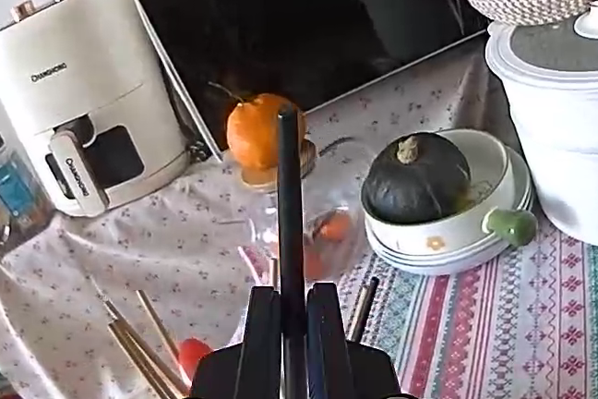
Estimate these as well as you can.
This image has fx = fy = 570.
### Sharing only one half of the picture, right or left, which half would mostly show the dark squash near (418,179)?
right

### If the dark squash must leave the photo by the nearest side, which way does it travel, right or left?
right

